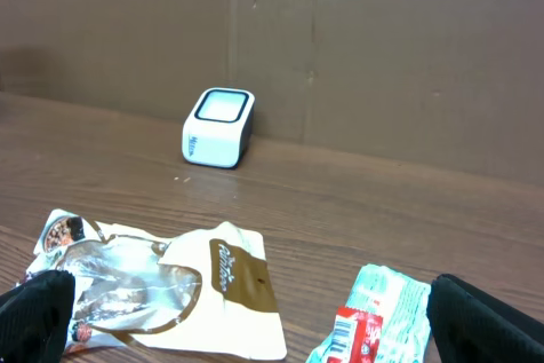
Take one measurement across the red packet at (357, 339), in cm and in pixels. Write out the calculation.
Physical size: about 3.2 cm
Edge pixels: (333, 333), (377, 344)
Size in pixels = sqrt((377 - 333)^2 + (344 - 333)^2) = 45 px
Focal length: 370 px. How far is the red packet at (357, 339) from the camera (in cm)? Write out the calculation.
Depth = focal length * physical size / size in pixels = 370 * 3.2 / 45 = 26.3 cm
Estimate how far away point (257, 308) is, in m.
0.310
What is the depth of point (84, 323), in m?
0.275
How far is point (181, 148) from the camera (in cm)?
62.3
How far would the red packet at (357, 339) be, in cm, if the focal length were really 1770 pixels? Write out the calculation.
Depth = focal length * physical size / size in pixels = 1770 * 3.2 / 45 = 125.9 cm
